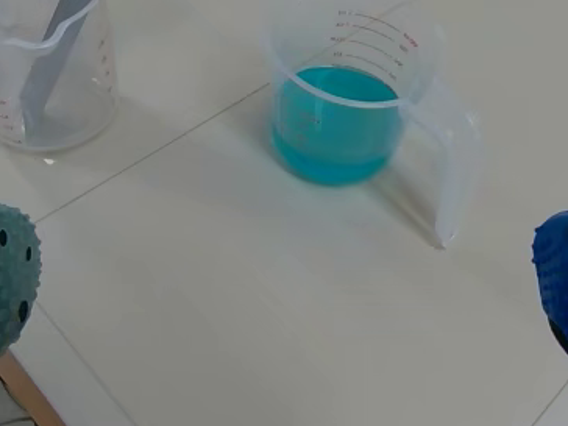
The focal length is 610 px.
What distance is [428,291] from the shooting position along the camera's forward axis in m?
0.340

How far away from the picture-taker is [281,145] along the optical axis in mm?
362

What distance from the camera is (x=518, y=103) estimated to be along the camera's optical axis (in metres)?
0.422

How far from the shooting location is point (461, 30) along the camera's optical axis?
0.460 m

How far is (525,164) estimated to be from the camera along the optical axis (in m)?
0.392

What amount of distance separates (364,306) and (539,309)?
0.101 meters

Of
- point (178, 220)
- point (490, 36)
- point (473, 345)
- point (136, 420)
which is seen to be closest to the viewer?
point (136, 420)

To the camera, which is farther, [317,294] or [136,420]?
[317,294]

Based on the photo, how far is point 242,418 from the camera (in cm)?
29.8

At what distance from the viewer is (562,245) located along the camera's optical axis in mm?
100

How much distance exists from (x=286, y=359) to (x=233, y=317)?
0.119 ft

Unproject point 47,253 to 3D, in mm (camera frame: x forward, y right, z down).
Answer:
(342, -127, 22)

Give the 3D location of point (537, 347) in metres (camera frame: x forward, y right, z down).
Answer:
(0.324, 0.139, 0.074)

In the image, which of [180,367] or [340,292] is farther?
[340,292]

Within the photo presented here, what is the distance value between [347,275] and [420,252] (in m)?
0.047

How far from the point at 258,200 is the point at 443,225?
110 mm

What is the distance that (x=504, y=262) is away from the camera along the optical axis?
1.153 feet

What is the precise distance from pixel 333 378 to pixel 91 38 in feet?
0.701

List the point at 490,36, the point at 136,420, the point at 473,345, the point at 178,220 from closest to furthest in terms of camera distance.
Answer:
the point at 136,420
the point at 473,345
the point at 178,220
the point at 490,36

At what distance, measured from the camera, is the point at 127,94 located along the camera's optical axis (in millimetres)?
407

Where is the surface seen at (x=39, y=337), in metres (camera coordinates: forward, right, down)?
(0.317, -0.122, 0.063)

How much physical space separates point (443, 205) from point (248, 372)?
143mm
